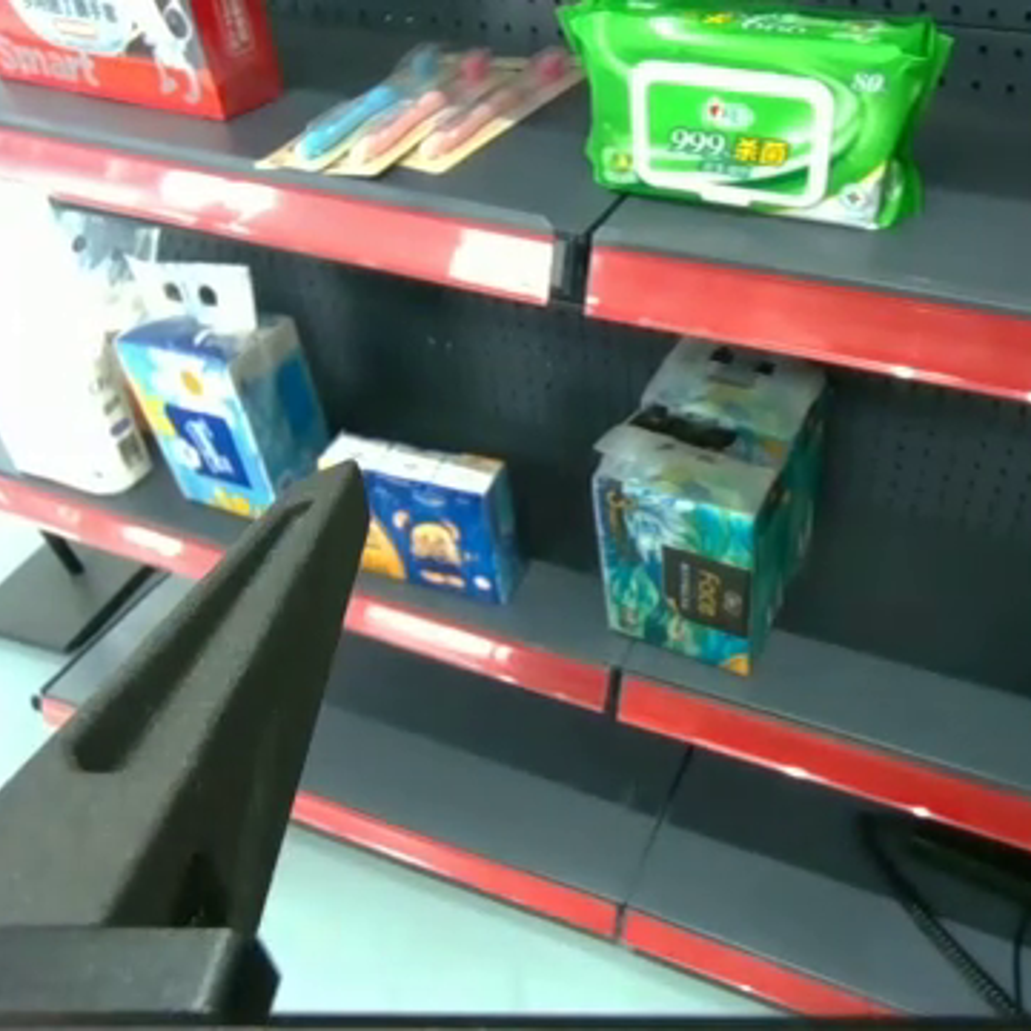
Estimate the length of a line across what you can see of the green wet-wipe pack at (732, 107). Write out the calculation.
Physical size ≈ 17.8 cm
Edges: (592, 95), (911, 124)
Apparent size = √((911 - 592)² + (124 - 95)²) = 320 px
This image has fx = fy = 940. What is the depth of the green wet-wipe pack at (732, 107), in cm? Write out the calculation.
Distance = focal length × physical size / apparent size = 940 × 17.8 / 320 = 52.3 cm
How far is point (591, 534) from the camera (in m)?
0.904
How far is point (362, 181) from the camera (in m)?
0.571
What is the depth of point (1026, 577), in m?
0.856
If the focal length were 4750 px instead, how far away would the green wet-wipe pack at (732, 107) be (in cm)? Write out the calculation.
Distance = focal length × physical size / apparent size = 4750 × 17.8 / 320 = 264.2 cm
